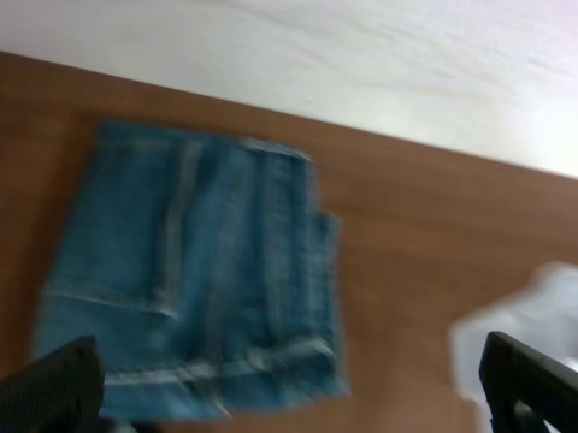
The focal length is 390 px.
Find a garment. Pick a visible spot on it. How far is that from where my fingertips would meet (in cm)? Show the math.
Where the fingertips would meet: at (290, 355), depth ≈ 9.5 cm
Garment: at (190, 277), depth ≈ 29.2 cm
Ahead = object depth - fingertip depth = 29.2 - 9.5 = 19.7 cm
Right of the fingertips ≈ -7.6 cm
Down from the fingertips ≈ 1.1 cm
Distance = √(ahead² + right² + down²) = √(19.7² + (-7.6)² + 1.1²) = 21.1 cm
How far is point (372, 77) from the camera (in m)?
0.406
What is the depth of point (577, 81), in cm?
39.6
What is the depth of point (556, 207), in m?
0.504
